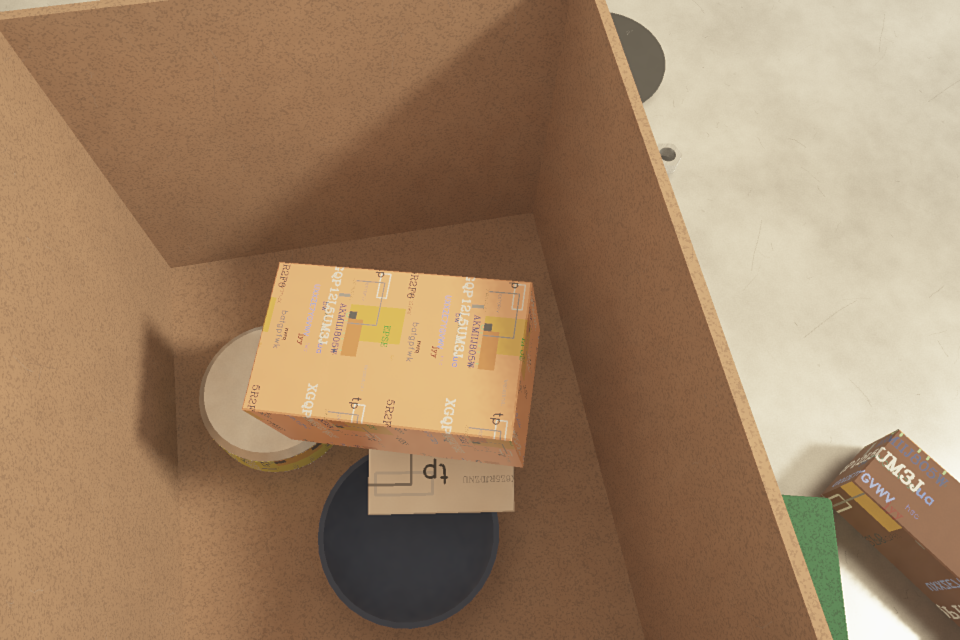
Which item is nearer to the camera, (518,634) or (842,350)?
(518,634)

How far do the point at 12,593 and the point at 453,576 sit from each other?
23.0cm

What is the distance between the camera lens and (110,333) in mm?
386

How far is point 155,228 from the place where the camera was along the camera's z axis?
1.535 ft

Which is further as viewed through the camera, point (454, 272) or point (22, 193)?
point (454, 272)

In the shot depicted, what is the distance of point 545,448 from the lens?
469mm

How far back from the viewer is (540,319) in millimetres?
505

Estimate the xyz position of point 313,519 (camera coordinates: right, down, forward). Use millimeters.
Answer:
(-98, 118, 447)

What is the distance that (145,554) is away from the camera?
383 millimetres

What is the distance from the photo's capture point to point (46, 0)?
61.0cm

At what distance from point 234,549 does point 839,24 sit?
608mm

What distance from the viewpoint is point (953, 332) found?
0.514m

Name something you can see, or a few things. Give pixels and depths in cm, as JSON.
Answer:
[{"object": "bowl", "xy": [402, 556], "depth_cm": 43.7}]

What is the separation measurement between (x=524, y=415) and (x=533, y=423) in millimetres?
117

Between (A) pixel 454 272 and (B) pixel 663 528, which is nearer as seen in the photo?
(B) pixel 663 528

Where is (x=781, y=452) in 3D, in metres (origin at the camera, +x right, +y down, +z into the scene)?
(0.189, 0.083, 0.476)

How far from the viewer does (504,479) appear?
0.404m

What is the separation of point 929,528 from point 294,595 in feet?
1.164
